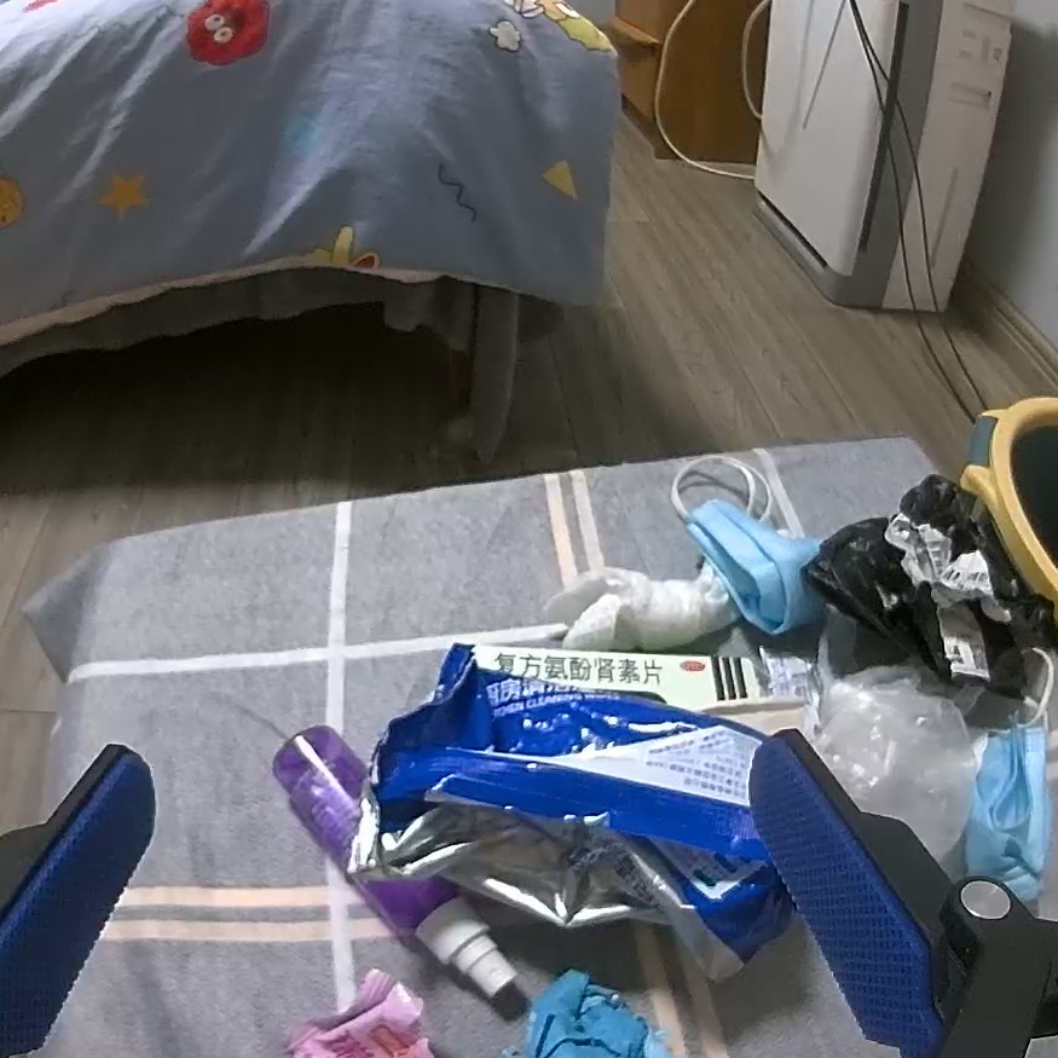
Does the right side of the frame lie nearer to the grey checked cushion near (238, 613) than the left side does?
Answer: No.
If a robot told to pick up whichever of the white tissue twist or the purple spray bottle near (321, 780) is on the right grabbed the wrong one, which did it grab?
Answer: The purple spray bottle.
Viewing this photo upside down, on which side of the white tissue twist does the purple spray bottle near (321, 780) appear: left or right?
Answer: Right.
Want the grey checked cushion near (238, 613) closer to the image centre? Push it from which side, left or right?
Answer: Left.
